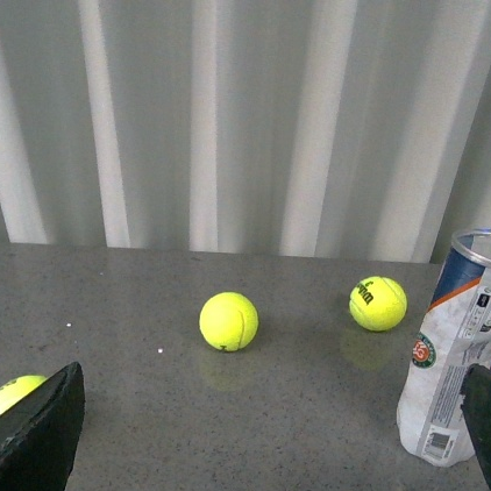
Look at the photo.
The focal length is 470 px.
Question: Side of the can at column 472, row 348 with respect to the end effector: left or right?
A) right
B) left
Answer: A

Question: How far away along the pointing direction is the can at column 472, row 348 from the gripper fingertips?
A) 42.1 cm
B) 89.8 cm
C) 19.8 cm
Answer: C

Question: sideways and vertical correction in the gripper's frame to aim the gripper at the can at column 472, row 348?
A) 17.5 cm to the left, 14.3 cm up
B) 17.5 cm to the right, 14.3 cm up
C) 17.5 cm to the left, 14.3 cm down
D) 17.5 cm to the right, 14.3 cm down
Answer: D

